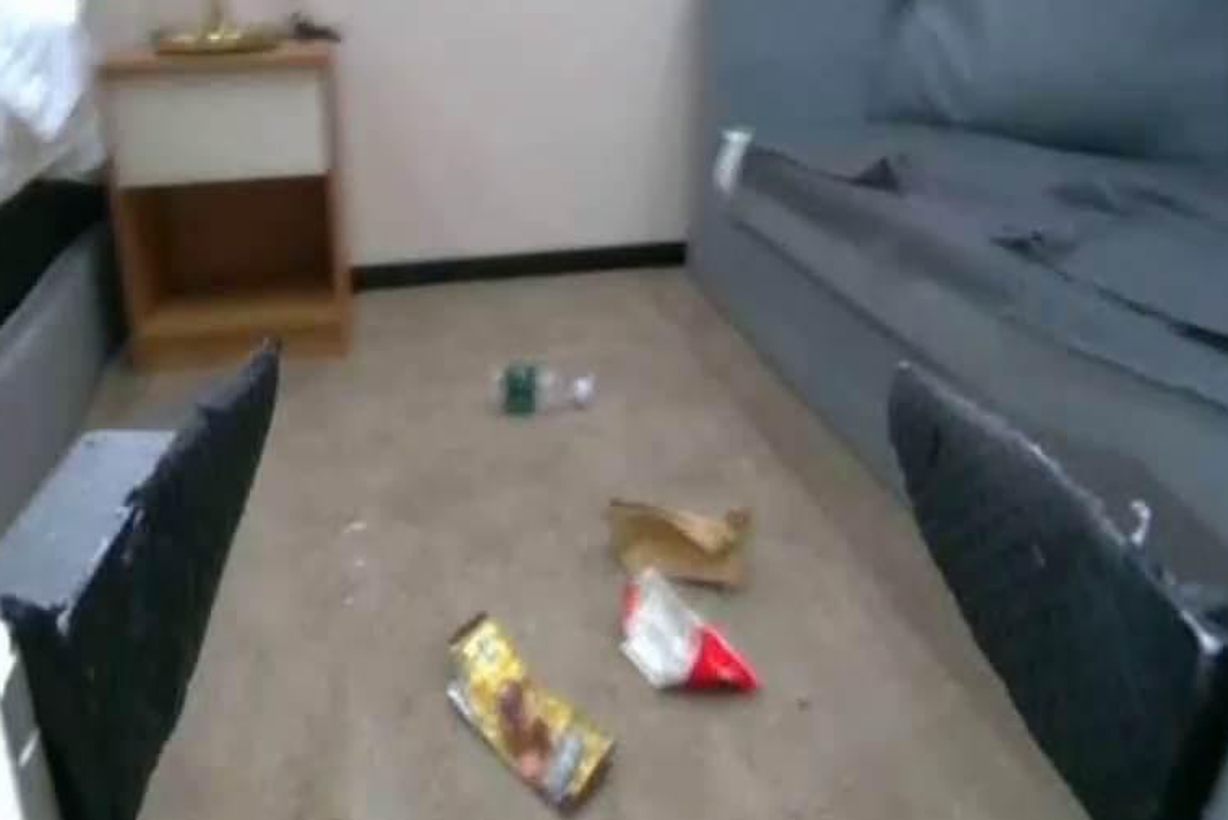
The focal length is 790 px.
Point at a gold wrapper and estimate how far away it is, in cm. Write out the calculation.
Location: (557, 752)
Endpoints: (450, 643), (593, 786)
Size in pixels = √((593 − 450)² + (786 − 643)²) = 202 px
Actual size ≈ 20.5 cm
Distance = focal length × actual size ÷ size in pixels = 790 × 20.5 ÷ 202 = 80.2 cm
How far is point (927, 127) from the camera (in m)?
1.588
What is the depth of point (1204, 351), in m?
0.708
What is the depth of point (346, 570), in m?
1.037
